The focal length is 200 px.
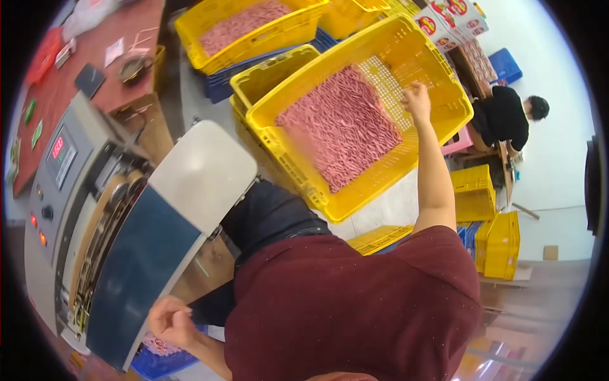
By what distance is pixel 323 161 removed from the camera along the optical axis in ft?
2.29

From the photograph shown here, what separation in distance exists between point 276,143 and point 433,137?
38.4cm

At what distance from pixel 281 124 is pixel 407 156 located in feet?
1.46

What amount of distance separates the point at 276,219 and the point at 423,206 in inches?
12.76

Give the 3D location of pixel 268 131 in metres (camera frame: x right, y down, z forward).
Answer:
(-0.093, -0.144, 0.491)

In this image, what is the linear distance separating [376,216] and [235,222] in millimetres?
1041

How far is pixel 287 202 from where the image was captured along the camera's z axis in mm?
480

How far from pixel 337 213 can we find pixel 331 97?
0.41 metres

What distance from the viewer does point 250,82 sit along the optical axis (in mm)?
624

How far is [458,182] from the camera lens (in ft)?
4.20

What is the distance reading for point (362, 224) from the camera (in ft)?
3.92

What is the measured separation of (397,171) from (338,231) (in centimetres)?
73.9

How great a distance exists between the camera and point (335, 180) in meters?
0.72

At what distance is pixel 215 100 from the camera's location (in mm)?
866

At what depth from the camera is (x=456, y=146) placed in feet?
4.30

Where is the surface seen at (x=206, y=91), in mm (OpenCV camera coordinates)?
(-511, -501, 848)

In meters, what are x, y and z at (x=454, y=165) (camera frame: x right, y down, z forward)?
(2.030, -0.278, 2.034)

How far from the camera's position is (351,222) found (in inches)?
46.04
